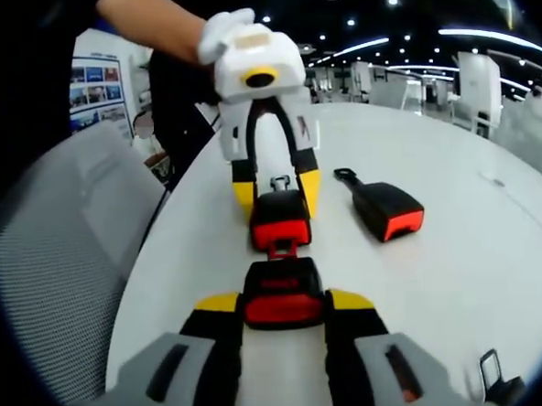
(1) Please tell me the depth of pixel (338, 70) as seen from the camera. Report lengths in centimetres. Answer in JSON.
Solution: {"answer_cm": 474.3}
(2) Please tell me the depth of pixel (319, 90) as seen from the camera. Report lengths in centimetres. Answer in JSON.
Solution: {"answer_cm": 509.4}
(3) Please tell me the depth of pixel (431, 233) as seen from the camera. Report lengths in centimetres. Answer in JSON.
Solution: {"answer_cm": 14.0}
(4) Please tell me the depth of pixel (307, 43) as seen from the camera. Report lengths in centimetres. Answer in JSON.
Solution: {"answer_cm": 413.5}
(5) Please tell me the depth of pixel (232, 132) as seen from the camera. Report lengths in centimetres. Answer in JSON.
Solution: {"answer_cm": 17.6}
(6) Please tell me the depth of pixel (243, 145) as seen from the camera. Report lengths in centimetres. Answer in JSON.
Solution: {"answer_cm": 17.9}
